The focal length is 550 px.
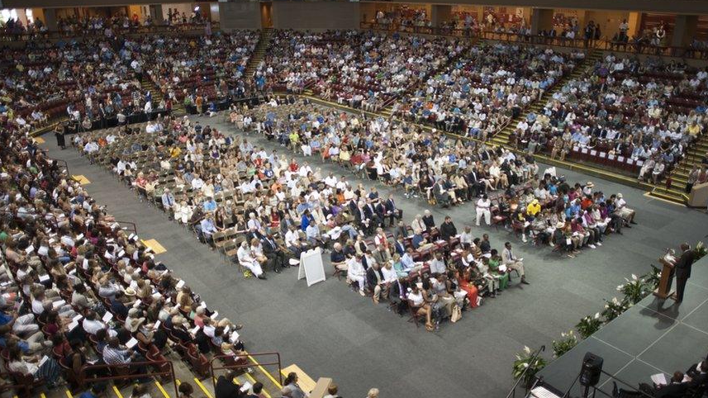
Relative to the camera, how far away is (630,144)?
67.7 feet

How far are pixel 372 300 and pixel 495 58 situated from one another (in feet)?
72.9

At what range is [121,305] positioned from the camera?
1027cm

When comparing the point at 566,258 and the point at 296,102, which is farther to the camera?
the point at 296,102

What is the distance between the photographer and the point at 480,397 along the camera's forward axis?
31.4 feet

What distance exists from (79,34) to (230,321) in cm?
3325

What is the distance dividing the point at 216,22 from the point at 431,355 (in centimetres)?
3979

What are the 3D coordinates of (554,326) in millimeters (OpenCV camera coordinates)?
(4263, 2708, 11558)

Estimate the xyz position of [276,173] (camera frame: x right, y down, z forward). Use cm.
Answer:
(-274, -90, 1955)

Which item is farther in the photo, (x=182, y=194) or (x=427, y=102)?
(x=427, y=102)

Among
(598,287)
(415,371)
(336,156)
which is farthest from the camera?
(336,156)

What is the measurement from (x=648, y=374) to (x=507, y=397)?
8.52 ft

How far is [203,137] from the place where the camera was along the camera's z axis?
24116 mm

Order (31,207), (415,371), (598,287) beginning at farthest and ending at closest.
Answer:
(31,207) > (598,287) > (415,371)

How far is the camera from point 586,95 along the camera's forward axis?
2460 centimetres

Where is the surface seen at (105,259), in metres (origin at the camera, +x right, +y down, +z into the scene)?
(-5.78, 1.41, 13.01)

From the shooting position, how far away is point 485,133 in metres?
24.8

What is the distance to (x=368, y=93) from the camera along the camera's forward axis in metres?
31.7

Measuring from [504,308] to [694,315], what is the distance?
3.84m

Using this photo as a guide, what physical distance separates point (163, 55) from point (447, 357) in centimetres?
3269

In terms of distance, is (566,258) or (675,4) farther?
(675,4)

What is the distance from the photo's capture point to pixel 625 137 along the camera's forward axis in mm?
21048

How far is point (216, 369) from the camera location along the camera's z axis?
9370mm
